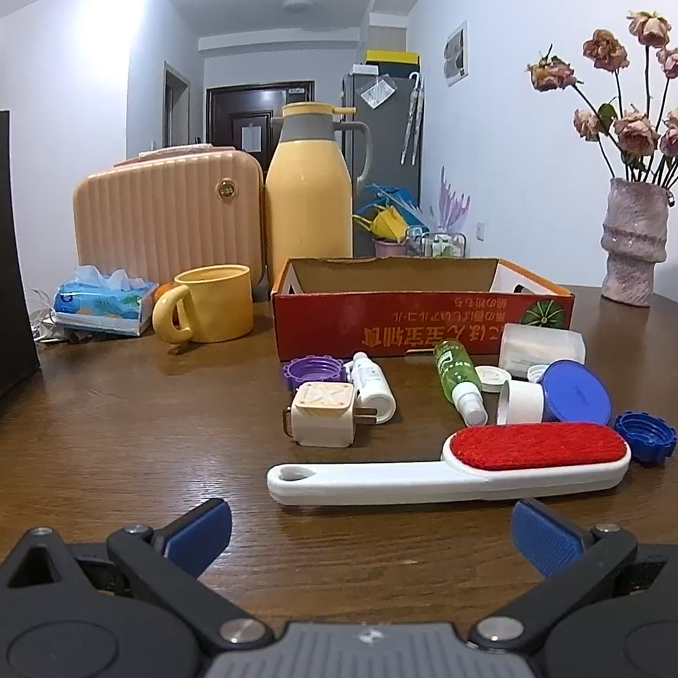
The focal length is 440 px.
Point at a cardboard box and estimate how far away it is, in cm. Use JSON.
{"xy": [422, 331], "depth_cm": 44.7}
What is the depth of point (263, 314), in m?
0.599
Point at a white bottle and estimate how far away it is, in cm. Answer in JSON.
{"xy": [372, 387], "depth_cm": 33.5}
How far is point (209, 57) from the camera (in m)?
3.468
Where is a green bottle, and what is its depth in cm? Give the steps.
Pixel: (455, 369)
Endpoints: (443, 390), (479, 377)
Size in pixels = √((479 − 443)² + (390 − 377)²) = 38 px
Real size ≈ 3.2 cm
Distance = focal length × real size ÷ size in pixels = 440 × 3.2 ÷ 38 = 37.1 cm
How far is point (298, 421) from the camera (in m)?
0.301
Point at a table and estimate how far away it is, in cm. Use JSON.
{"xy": [80, 425], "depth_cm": 32.4}
